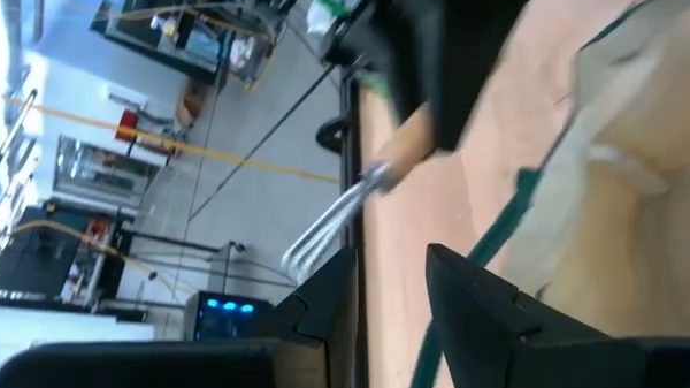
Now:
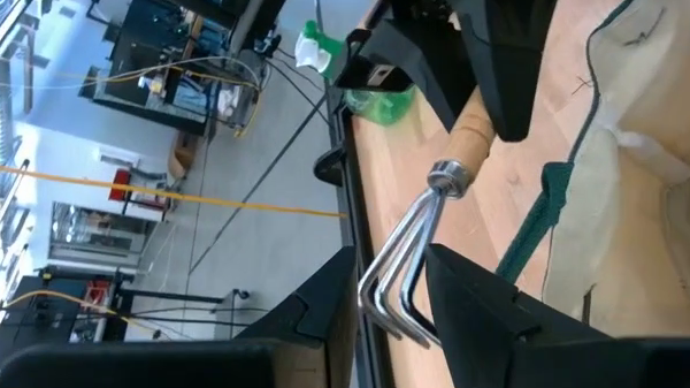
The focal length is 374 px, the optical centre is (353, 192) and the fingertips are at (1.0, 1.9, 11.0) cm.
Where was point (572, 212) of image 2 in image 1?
[534, 218]
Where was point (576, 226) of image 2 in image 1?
[537, 230]
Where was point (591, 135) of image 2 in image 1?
[565, 146]
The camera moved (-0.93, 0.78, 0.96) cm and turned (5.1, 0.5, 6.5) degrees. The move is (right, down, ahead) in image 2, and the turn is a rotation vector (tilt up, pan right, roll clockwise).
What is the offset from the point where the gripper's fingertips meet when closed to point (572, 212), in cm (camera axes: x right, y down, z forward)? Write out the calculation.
In image 1: (534, 218)
Lens distortion: small
Without the rotation = (534, 218) rotated by (-5.1, -0.5, -6.5) degrees = (535, 231)
Disparity in x = 535 - 572 = -37 px
Pixels from centre = 535 - 353 = 182 px
Depth = (focal length × move right - pixels from centre × move ahead) / disparity = (374 × (-0.93) - 182 × 0.96) / (-37) = (-347.82 - 174.72) / (-37) = -522.54 / (-37) = 14.1 cm
Right of the camera = (x - centre x) × depth / focal length = (572 - 353) × 14.1 / 374 = 8.3 cm
Down from the camera = (y - centre y) × depth / focal length = (212 - 192) × 14.1 / 374 = 0.8 cm
Offset = (right, down, depth) - fingertips = (8.3, 0.8, 14.1) - (1.0, 1.9, 11.0) = (7.3, -1.1, 3.1) cm
Is that point where the fingertips would close? no
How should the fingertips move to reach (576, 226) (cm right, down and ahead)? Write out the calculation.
In image 1: (537, 230)
Lens distortion: small
Without the rotation = (537, 230) rotated by (-5.1, -0.5, -6.5) degrees = (540, 243)
Disparity in x = 540 - 576 = -36 px
Pixels from centre = 540 - 353 = 187 px
Depth = (focal length × move right - pixels from centre × move ahead) / disparity = (374 × (-0.93) - 187 × 0.96) / (-36) = (-347.82 - 179.52) / (-36) = -527.34 / (-36) = 14.6 cm
Right of the camera = (x - centre x) × depth / focal length = (576 - 353) × 14.6 / 374 = 8.7 cm
Down from the camera = (y - centre y) × depth / focal length = (226 - 192) × 14.6 / 374 = 1.3 cm
Offset = (right, down, depth) - fingertips = (8.7, 1.3, 14.6) - (1.0, 1.9, 11.0) = (7.7, -0.6, 3.6) cm
Is that point where the fingertips would close? no
